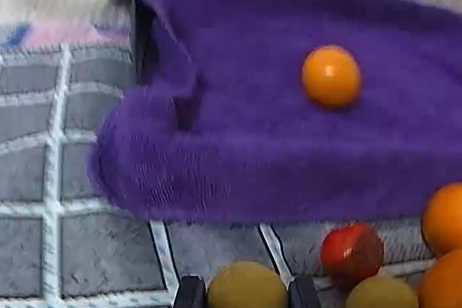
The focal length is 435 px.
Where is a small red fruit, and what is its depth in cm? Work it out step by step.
Pixel: (351, 245)
Endpoints: (322, 270), (380, 238)
Size in the image = sqrt((380 - 322)^2 + (270 - 238)^2) = 66 px
Physical size ≈ 2.5 cm
Depth = focal length * physical size / size in the image = 435 * 2.5 / 66 = 16.5 cm
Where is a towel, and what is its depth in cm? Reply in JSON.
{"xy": [323, 127], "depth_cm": 22.3}
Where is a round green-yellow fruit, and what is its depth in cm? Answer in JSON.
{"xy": [246, 304], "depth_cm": 10.8}
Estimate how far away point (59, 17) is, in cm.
26.5
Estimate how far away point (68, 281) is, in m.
0.13
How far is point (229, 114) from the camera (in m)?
0.21
